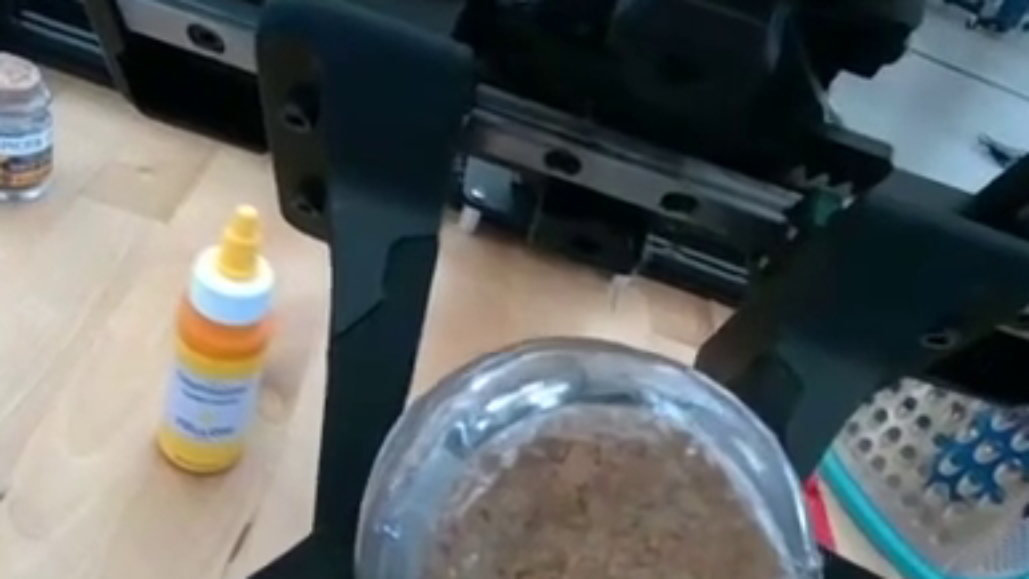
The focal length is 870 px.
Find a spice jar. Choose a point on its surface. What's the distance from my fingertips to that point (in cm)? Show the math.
Where the fingertips would meet: at (561, 548), depth ≈ 10.9 cm
Spice jar: at (3, 86), depth ≈ 39.3 cm
Ahead = object depth − fingertip depth = 39.3 − 10.9 = 28.4 cm
Right of the fingertips ≈ -22.6 cm
Down from the fingertips ≈ -16.1 cm
Distance = √(ahead² + right² + down²) = √(28.4² + (-22.6)² + (-16.1)²) = 39.7 cm
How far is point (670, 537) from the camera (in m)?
0.078
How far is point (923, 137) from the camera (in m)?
3.412
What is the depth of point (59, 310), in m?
0.390
